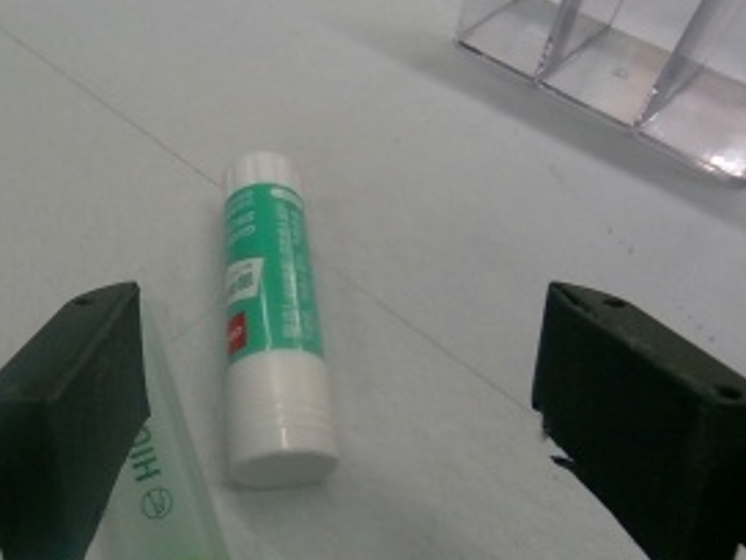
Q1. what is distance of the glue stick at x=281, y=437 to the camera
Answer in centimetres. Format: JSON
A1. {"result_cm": 13.2}

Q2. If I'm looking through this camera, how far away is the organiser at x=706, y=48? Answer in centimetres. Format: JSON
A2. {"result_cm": 18.5}

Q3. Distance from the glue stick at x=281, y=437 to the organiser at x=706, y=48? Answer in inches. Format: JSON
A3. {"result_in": 7.0}

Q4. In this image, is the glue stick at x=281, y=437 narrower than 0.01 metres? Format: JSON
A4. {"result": false}

